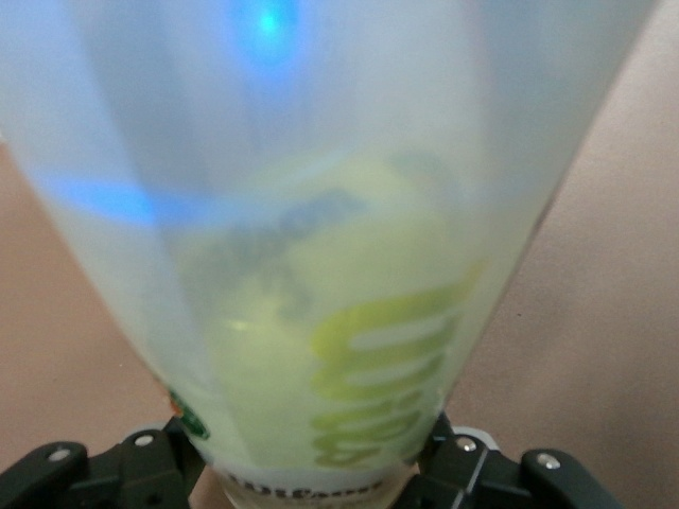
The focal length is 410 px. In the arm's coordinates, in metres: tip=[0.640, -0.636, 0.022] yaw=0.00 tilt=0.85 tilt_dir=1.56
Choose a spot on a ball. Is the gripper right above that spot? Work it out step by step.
Ball: pixel (350, 360)
Spot straight below the gripper: (317, 414)
Offset right in the image ≈ 0.013 m
Offset up in the image ≈ -0.007 m, after correcting for the viewing angle (in raw pixels, the point is above the landing spot)
Image right, in the arm's axes = (cos(yaw), sin(yaw)) = (cos(0.00), sin(0.00)) = (1.000, 0.000)
Image up, in the arm's axes = (-sin(yaw), cos(yaw)) = (0.000, 1.000)
Move = offset right × image right + offset up × image up = 0.013 × (1.000, 0.000) + (-0.007) × (0.000, 1.000) = (0.013, -0.007) m
New position = tip + move = (0.640, -0.636) + (0.013, -0.007) = (0.653, -0.643) m
Length of the move = √(0.013² + (-0.007)²) = 0.015 m
Lined up (within 0.02 m)? 0.015 < 0.02, so yes
